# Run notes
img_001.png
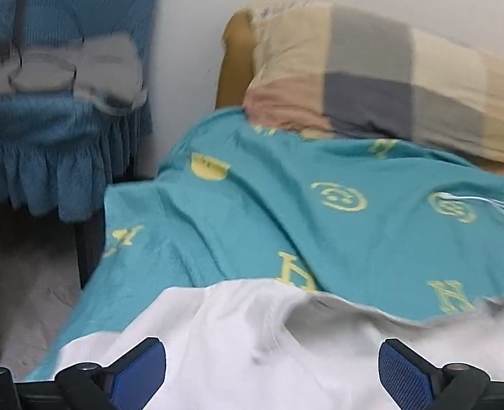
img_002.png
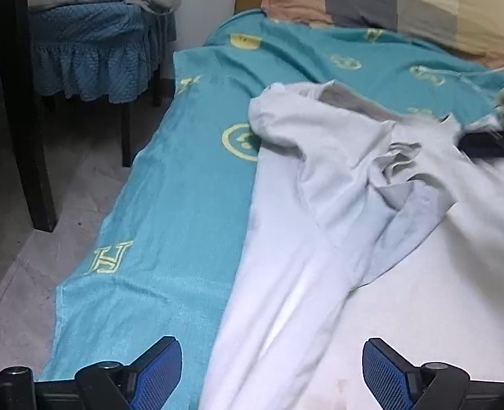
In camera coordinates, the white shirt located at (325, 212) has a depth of 33.8 cm.
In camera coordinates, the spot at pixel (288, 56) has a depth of 65.6 cm.
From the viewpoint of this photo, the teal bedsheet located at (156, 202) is 37.6 cm away.
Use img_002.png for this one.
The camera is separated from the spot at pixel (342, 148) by 40.4 cm.
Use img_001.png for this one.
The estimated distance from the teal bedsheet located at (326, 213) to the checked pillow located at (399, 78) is 42.5 cm.
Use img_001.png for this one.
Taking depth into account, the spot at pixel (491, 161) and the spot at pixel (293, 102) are 39.8 cm apart.
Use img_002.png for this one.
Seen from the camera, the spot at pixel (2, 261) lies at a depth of 79.3 cm.
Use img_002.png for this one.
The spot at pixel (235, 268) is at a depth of 31.0 cm.
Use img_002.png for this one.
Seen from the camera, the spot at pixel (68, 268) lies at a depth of 80.7 cm.
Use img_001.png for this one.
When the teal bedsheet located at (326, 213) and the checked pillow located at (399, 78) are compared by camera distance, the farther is the checked pillow.
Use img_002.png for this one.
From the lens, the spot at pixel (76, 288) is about 30.4 cm away.
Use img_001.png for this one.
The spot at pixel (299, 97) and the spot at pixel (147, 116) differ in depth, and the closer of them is the spot at pixel (299, 97).
